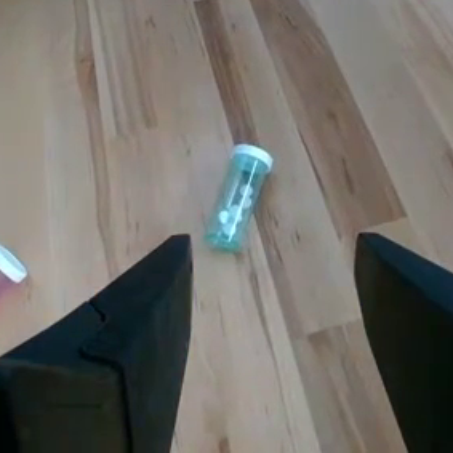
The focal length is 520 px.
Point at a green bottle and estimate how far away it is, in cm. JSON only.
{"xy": [237, 196], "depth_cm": 31.9}
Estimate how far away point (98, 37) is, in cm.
42.3
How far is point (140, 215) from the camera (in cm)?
33.4
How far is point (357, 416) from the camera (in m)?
0.260
